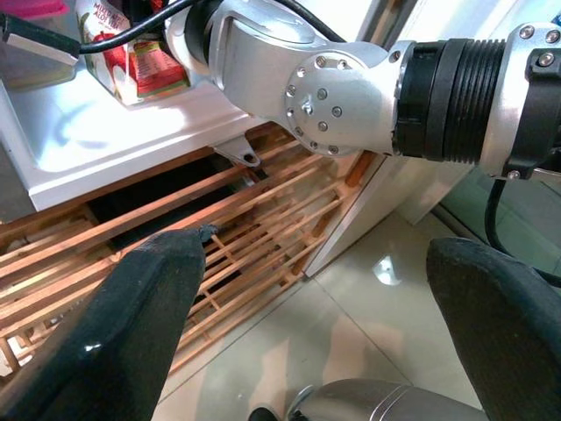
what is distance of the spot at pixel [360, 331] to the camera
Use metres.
Roughly 0.91 metres.
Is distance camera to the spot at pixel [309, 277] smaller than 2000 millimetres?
Yes
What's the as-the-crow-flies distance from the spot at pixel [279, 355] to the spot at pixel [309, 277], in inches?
Roughly 8 inches.
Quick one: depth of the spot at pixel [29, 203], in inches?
Looks like 10 inches.
